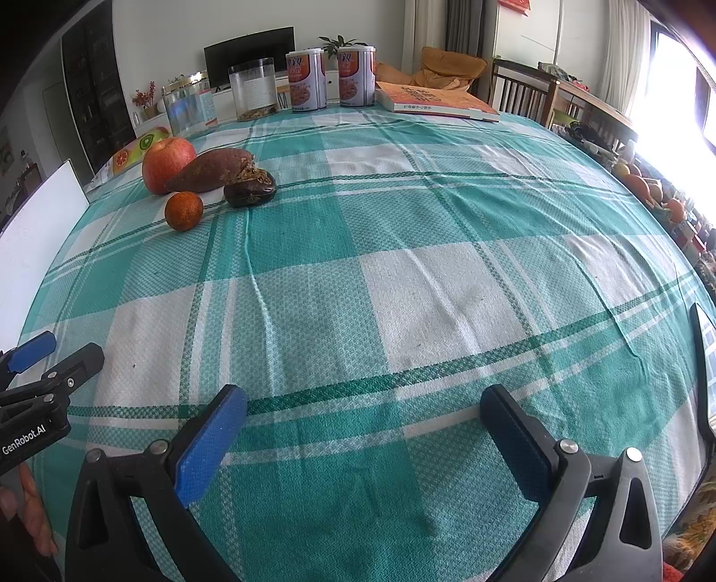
how far away is the surface at (221, 197) from the camera in this shot
In cm, please. Reply in plain English.
Answer:
Maybe 21.0 centimeters.
Would the surface at (271, 79) be farther from the viewpoint than the surface at (437, 411)?
Answer:
yes
Which is the more distant of the surface at (556, 260) and the surface at (168, 400)? Reply in plain English.
Answer:
The surface at (556, 260) is the farther one.
The surface at (381, 431) is how far from the camera? In cm, please. Reply in plain English.
Answer:
I'd estimate 10.2 centimeters.
